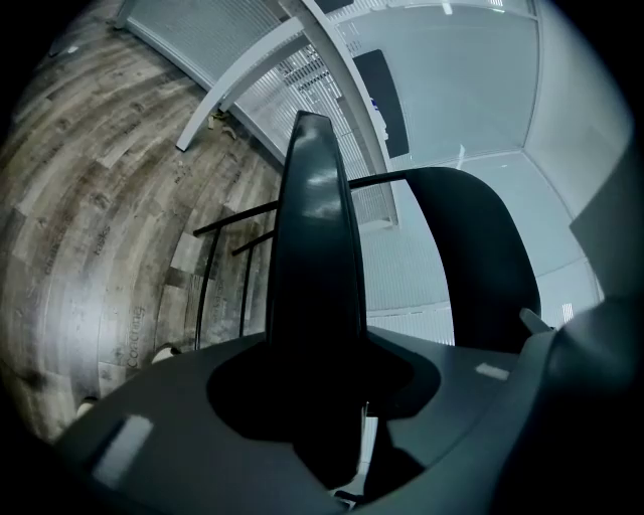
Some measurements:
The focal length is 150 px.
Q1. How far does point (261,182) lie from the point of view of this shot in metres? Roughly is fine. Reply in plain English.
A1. I'd say 0.92 meters.

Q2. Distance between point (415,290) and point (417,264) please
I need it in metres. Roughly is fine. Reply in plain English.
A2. They're about 0.18 meters apart.

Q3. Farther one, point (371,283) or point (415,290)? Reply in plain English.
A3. Point (371,283) is farther.

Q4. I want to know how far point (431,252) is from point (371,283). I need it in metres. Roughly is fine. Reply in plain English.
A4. About 0.46 meters, straight-line.

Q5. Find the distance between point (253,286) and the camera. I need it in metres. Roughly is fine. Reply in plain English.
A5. Somewhere near 0.73 meters.

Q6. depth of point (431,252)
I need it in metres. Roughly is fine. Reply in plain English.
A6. The camera is 0.89 meters from point (431,252).

